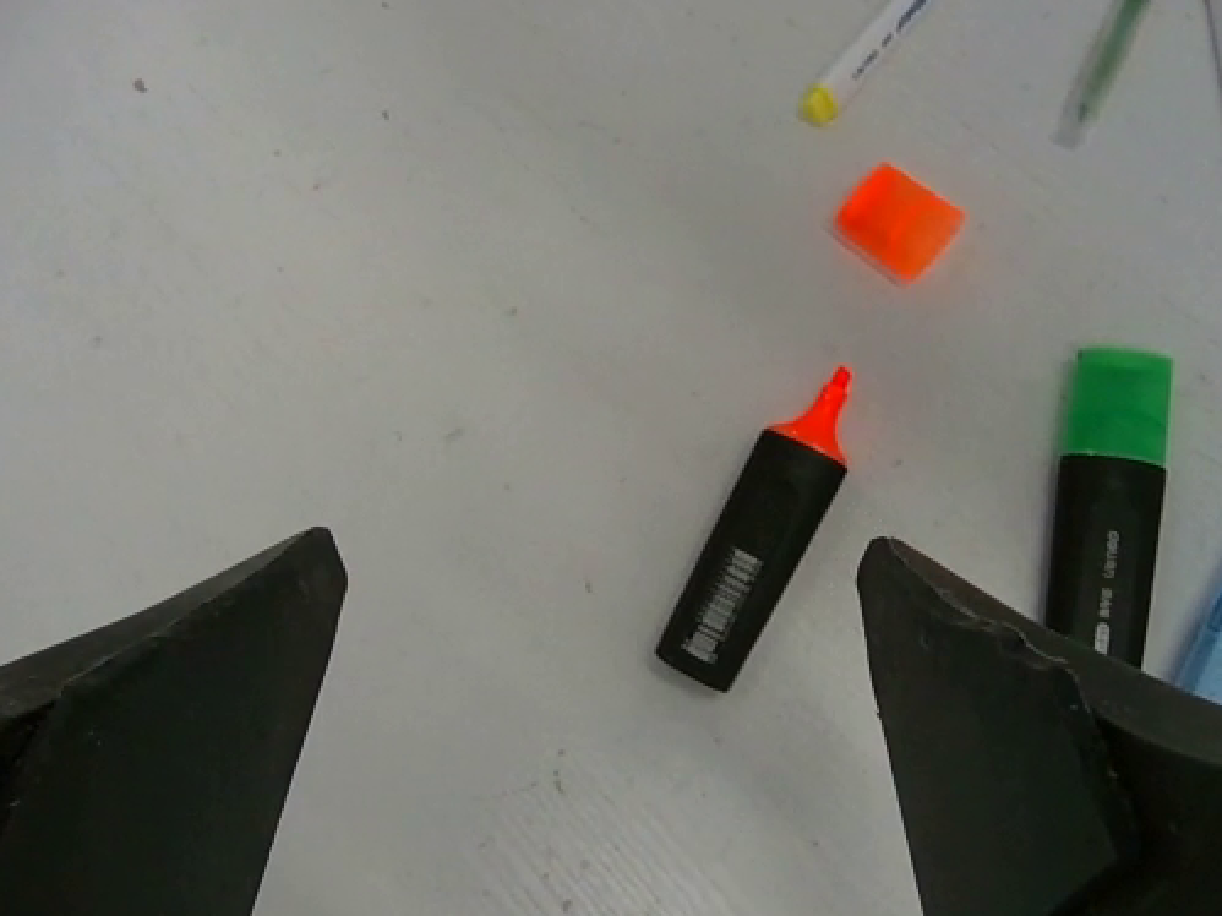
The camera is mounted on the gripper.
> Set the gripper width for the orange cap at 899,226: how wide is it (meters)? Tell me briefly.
Approximately 0.032 meters.
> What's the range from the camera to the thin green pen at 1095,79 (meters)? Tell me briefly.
Around 0.301 meters.
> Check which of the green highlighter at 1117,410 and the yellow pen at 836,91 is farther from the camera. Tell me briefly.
Farther: the yellow pen
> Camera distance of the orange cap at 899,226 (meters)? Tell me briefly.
0.291 meters, roughly.
